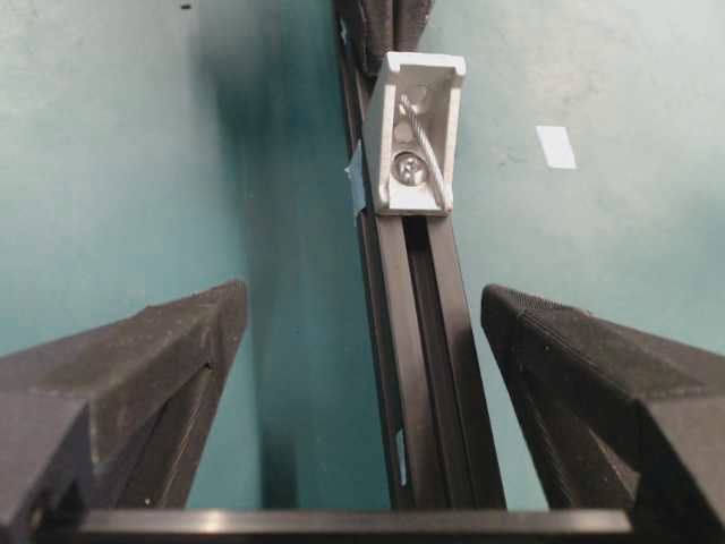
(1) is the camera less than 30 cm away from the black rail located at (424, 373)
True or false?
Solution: true
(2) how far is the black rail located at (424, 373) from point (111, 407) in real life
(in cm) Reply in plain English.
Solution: A straight line from point (111, 407) to the black rail located at (424, 373) would be 7.6 cm long.
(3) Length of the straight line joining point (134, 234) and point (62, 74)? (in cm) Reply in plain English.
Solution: Measured point to point, point (134, 234) and point (62, 74) are 6.1 cm apart.
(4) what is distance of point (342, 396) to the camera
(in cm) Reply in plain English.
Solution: Measured from the camera, point (342, 396) is 18.9 cm away.
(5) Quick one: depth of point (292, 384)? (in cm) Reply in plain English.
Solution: In camera coordinates, point (292, 384) has a depth of 18.8 cm.
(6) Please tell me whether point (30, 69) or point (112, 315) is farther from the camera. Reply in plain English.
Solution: Depth comparison of point (30, 69) and point (112, 315): the farther is point (30, 69).
